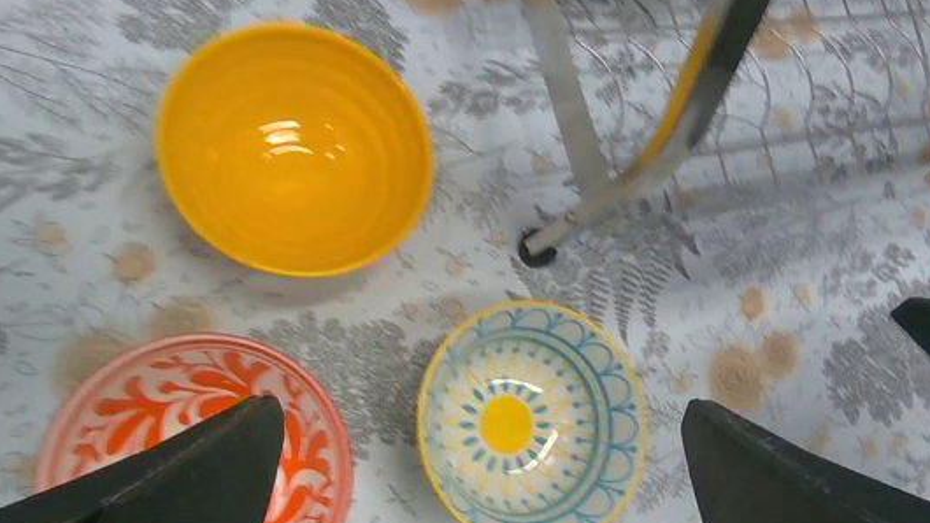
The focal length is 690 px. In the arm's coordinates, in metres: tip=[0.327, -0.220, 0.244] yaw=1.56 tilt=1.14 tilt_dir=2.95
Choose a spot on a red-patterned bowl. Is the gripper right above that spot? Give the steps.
Red-patterned bowl: at (306, 465)
Where the gripper would land: (350, 451)
Error right in the picture: about -0.015 m
Error up in the picture: about -0.006 m
Picture right, in the arm's axes = (cos(yaw), sin(yaw)) = (cos(1.56), sin(1.56)) = (0.011, 1.000)
Picture up, in the arm's axes = (-sin(yaw), cos(yaw)) = (-1.000, 0.011)
Move = error right * picture right + error up * picture up = -0.015 * (0.011, 1.000) + (-0.006) * (-1.000, 0.011) = (0.006, -0.015) m
Goal = tip + move = (0.327, -0.220) + (0.006, -0.015) = (0.333, -0.235) m
Distance to move = sqrt(0.006^2 + (-0.015)^2) = 0.016 m
Lined up (within 0.02 m)? 0.016 < 0.02, so yes
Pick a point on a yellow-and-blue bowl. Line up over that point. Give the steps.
Yellow-and-blue bowl: at (529, 425)
Where the gripper would land: (350, 451)
Error right in the picture: about 0.108 m
Error up in the picture: about 0.019 m
Picture right, in the arm's axes = (cos(yaw), sin(yaw)) = (cos(1.56), sin(1.56)) = (0.011, 1.000)
Picture up, in the arm's axes = (-sin(yaw), cos(yaw)) = (-1.000, 0.011)
Move = error right * picture right + error up * picture up = 0.108 * (0.011, 1.000) + 0.019 * (-1.000, 0.011) = (-0.018, 0.108) m
Goal = tip + move = (0.327, -0.220) + (-0.018, 0.108) = (0.309, -0.112) m
Distance to move = sqrt((-0.018)^2 + 0.108^2) = 0.109 m
Lined up to begin with (within 0.02 m)? 0.109 >= 0.02, so no
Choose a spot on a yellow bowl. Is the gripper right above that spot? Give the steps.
Yellow bowl: at (292, 146)
Where the gripper would land: (350, 451)
Error right in the picture: about -0.030 m
Error up in the picture: about 0.157 m
Picture right, in the arm's axes = (cos(yaw), sin(yaw)) = (cos(1.56), sin(1.56)) = (0.011, 1.000)
Picture up, in the arm's axes = (-sin(yaw), cos(yaw)) = (-1.000, 0.011)
Move = error right * picture right + error up * picture up = -0.030 * (0.011, 1.000) + 0.157 * (-1.000, 0.011) = (-0.157, -0.028) m
Goal = tip + move = (0.327, -0.220) + (-0.157, -0.028) = (0.170, -0.248) m
Distance to move = sqrt((-0.157)^2 + (-0.028)^2) = 0.159 m
Lined up (within 0.02 m)? 0.159 >= 0.02, so no
